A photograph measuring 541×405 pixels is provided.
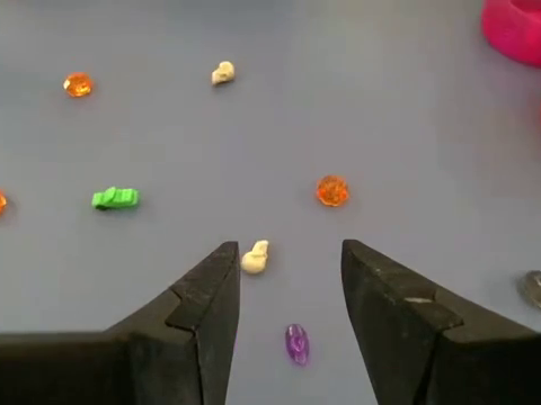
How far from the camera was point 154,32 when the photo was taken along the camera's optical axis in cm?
35.7

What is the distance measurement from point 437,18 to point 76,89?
0.351 metres

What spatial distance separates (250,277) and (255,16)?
10.50 inches

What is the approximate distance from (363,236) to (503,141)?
14.6 centimetres

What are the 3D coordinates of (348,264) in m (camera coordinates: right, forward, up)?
(0.021, 0.099, -0.017)

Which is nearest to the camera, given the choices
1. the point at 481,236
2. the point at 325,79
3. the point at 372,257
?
the point at 372,257

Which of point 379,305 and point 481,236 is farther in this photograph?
point 481,236

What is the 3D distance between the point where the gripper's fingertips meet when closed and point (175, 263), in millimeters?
161

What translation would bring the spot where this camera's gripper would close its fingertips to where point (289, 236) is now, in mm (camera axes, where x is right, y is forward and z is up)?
(7, 152, -6)

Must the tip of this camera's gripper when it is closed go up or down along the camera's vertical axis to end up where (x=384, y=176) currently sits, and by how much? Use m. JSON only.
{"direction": "up", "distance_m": 0.038}

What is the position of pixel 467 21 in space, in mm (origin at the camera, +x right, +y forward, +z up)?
(191, 362, 176)

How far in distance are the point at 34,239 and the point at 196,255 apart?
12.1 cm

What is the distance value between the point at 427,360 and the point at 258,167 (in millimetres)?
233

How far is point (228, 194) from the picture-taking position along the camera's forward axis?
0.276 metres

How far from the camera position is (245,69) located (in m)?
0.334

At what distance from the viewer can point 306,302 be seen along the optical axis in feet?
0.791

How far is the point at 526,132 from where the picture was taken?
0.995 ft

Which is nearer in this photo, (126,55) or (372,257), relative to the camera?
(372,257)

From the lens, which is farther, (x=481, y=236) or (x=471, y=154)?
(x=471, y=154)

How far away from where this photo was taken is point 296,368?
0.732ft

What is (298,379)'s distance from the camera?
221mm

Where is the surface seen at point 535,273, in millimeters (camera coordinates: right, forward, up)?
(170, 241, -46)

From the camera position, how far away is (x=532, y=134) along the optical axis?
0.302 meters

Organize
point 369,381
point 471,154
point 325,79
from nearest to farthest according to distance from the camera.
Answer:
point 369,381
point 471,154
point 325,79

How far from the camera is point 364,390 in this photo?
21.8cm

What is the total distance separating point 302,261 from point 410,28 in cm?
26.0

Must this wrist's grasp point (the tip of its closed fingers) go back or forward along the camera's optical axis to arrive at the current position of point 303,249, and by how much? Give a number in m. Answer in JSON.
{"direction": "forward", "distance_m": 0.148}
